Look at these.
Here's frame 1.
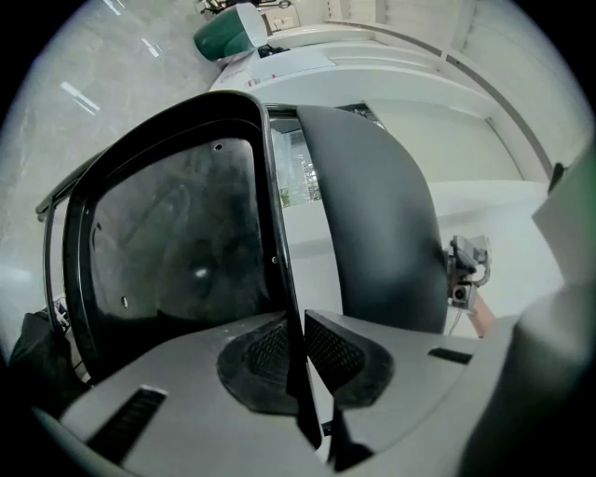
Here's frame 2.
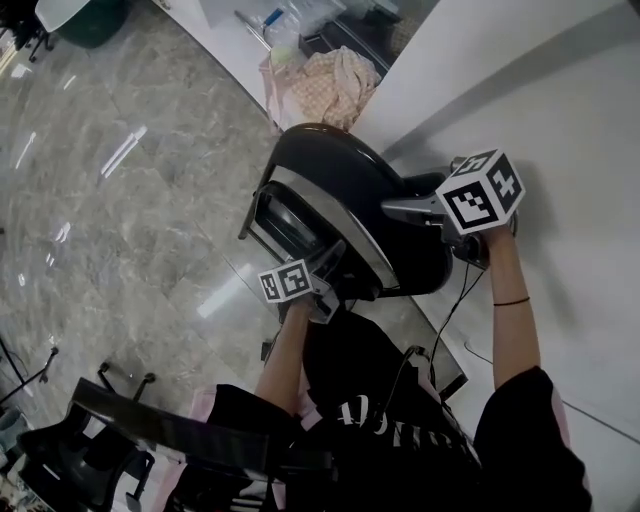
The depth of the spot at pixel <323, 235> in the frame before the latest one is 30.6 cm.
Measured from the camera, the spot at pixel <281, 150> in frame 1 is 80.8 cm away.
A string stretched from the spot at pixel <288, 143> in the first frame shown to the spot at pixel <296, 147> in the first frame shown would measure 7.7 cm.
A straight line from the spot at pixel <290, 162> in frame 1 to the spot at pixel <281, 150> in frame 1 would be 10.7 cm long.
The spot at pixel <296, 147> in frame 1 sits 83.3 cm from the camera.
